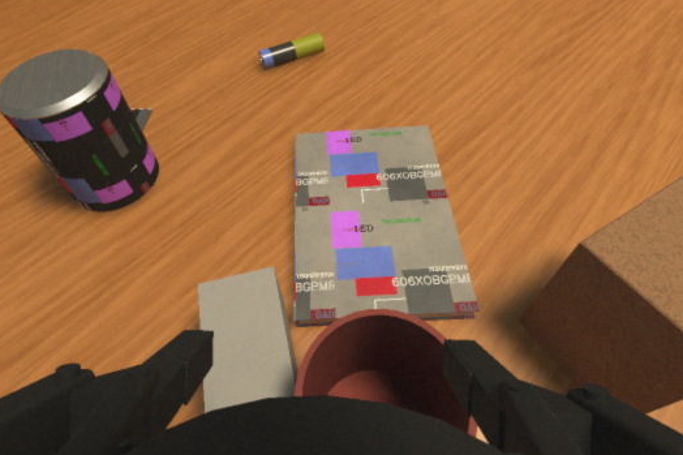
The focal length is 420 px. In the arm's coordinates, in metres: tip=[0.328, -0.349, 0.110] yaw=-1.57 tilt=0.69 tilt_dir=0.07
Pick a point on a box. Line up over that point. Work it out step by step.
Box: pixel (647, 300)
Going straight down, the gripper lands at: (339, 438)
Error right in the picture: about 0.132 m
Error up in the picture: about 0.042 m
Picture right, in the arm's axes = (cos(yaw), sin(yaw)) = (cos(-1.57), sin(-1.57)) = (0.001, -1.000)
Picture up, in the arm's axes = (-sin(yaw), cos(yaw)) = (1.000, 0.001)
Move = error right * picture right + error up * picture up = 0.132 * (0.001, -1.000) + 0.042 * (1.000, 0.001) = (0.042, -0.132) m
Target = tip + move = (0.328, -0.349) + (0.042, -0.132) = (0.370, -0.481) m
Distance to move = sqrt(0.042^2 + (-0.132)^2) = 0.139 m
Lined up before moving (within 0.02 m)? 0.139 >= 0.02, so no
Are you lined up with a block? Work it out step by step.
Block: pixel (247, 339)
Going straight down, the gripper lands at: (339, 438)
Error right in the picture: about -0.048 m
Error up in the picture: about 0.035 m
Picture right, in the arm's axes = (cos(yaw), sin(yaw)) = (cos(-1.57), sin(-1.57)) = (0.001, -1.000)
Picture up, in the arm's axes = (-sin(yaw), cos(yaw)) = (1.000, 0.001)
Move = error right * picture right + error up * picture up = -0.048 * (0.001, -1.000) + 0.035 * (1.000, 0.001) = (0.035, 0.048) m
Target = tip + move = (0.328, -0.349) + (0.035, 0.048) = (0.363, -0.301) m
Distance to move = sqrt(0.035^2 + 0.048^2) = 0.059 m
Lined up (within 0.02 m)? 0.059 >= 0.02, so no
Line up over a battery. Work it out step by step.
Battery: pixel (291, 51)
Going straight down, the gripper lands at: (339, 438)
Error right in the picture: about -0.056 m
Error up in the picture: about 0.356 m
Picture right, in the arm's axes = (cos(yaw), sin(yaw)) = (cos(-1.57), sin(-1.57)) = (0.001, -1.000)
Picture up, in the arm's axes = (-sin(yaw), cos(yaw)) = (1.000, 0.001)
Move = error right * picture right + error up * picture up = -0.056 * (0.001, -1.000) + 0.356 * (1.000, 0.001) = (0.356, 0.056) m
Target = tip + move = (0.328, -0.349) + (0.356, 0.056) = (0.684, -0.293) m
Distance to move = sqrt(0.356^2 + 0.056^2) = 0.360 m
Lined up before moving (within 0.02 m)? 0.360 >= 0.02, so no
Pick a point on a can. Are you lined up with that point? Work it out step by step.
Can: pixel (80, 128)
Going straight down, the gripper lands at: (339, 438)
Error right in the picture: about -0.174 m
Error up in the picture: about 0.162 m
Picture right, in the arm's axes = (cos(yaw), sin(yaw)) = (cos(-1.57), sin(-1.57)) = (0.001, -1.000)
Picture up, in the arm's axes = (-sin(yaw), cos(yaw)) = (1.000, 0.001)
Move = error right * picture right + error up * picture up = -0.174 * (0.001, -1.000) + 0.162 * (1.000, 0.001) = (0.162, 0.174) m
Target = tip + move = (0.328, -0.349) + (0.162, 0.174) = (0.490, -0.175) m
Distance to move = sqrt(0.162^2 + 0.174^2) = 0.238 m
Lined up (within 0.02 m)? 0.238 >= 0.02, so no
